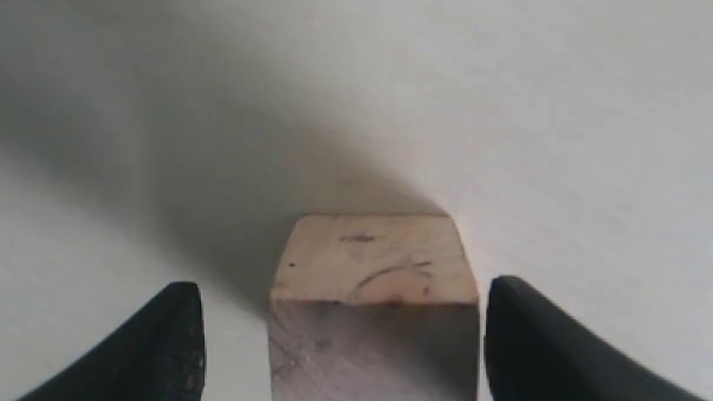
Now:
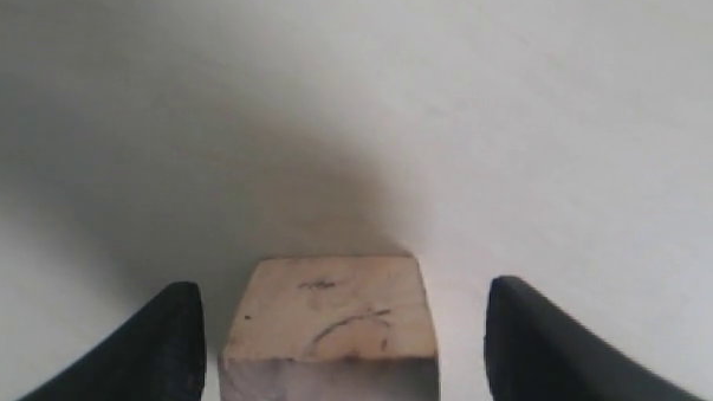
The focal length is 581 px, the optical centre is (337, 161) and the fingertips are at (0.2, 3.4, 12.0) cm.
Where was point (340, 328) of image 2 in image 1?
[382, 276]
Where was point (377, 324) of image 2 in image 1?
[418, 274]
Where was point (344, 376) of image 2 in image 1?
[387, 321]
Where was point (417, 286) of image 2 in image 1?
[455, 242]
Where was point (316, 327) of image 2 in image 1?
[359, 274]
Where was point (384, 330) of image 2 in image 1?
[426, 279]
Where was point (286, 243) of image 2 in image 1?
[325, 200]
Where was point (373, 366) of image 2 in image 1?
[414, 311]
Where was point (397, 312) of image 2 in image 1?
[437, 264]
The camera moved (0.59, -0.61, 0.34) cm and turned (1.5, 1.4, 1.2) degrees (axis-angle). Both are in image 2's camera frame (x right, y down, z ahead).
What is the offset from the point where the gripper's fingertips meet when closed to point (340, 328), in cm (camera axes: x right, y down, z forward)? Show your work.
In image 1: (382, 276)
Lens distortion: small
Corrected for the turn = (382, 276) rotated by (-1.5, -1.4, -1.2) degrees = (371, 291)
Parallax in y = 291 - 328 = -37 px
Pixels from centre = 291 - 161 = 130 px
Depth = (focal length * move down - pixels from centre * move ahead) / parallax = (581 * (-0.61) - 130 * 0.34) / (-37) = (-354.41 - 44.2) / (-37) = -398.61 / (-37) = 10.8 cm
Right of the camera = (x - centre x) * depth / focal length = (340 - 337) * 10.8 / 581 = 0.1 cm
Down from the camera = (y - centre y) * depth / focal length = (328 - 161) * 10.8 / 581 = 3.1 cm
Offset = (right, down, depth) - fingertips = (0.1, 3.1, 10.8) - (0.2, 3.4, 12.0) = (-0.1, -0.3, -1.2) cm
Would closing now pinch that exact spot? yes
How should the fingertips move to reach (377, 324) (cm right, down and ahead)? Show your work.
In image 1: (418, 274)
Lens distortion: small
Corrected for the turn = (418, 274) rotated by (-1.5, -1.4, -1.2) degrees = (406, 288)
Parallax in y = 288 - 324 = -36 px
Pixels from centre = 288 - 161 = 127 px
Depth = (focal length * move down - pixels from centre * move ahead) / parallax = (581 * (-0.61) - 127 * 0.34) / (-36) = (-354.41 - 43.18) / (-36) = -397.59 / (-36) = 11.0 cm
Right of the camera = (x - centre x) * depth / focal length = (377 - 337) * 11.0 / 581 = 0.8 cm
Down from the camera = (y - centre y) * depth / focal length = (324 - 161) * 11.0 / 581 = 3.1 cm
Offset = (right, down, depth) - fingertips = (0.8, 3.1, 11.0) - (0.2, 3.4, 12.0) = (0.6, -0.3, -1.0) cm
Would closing now pinch that exact spot? yes
